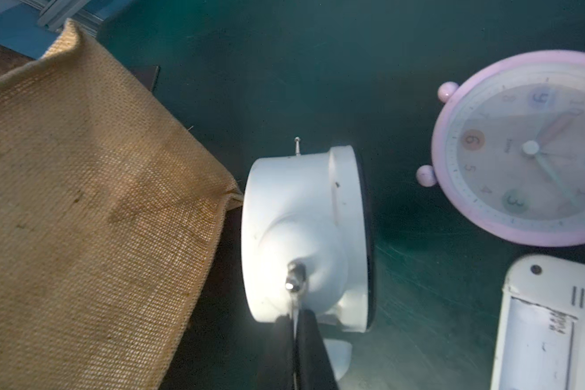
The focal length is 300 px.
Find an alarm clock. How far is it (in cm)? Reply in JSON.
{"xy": [556, 142], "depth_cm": 13.9}
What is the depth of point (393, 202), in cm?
19.8
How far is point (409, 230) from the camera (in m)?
0.188
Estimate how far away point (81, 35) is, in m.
0.192
